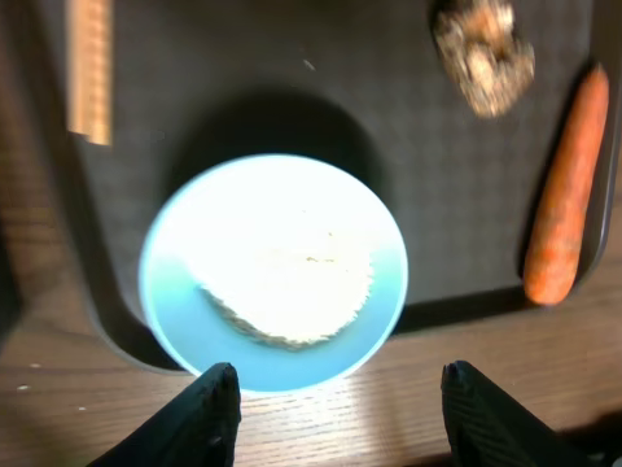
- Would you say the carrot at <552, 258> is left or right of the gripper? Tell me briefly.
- Relative to the gripper, the carrot at <552, 258> is on the right.
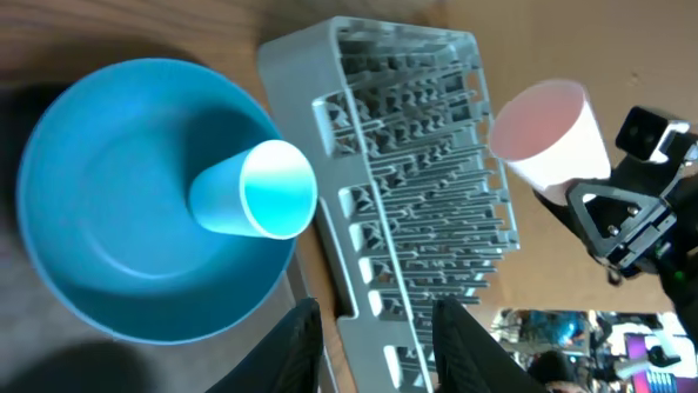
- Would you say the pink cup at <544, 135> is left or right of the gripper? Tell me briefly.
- Relative to the gripper, the pink cup at <544, 135> is on the right.
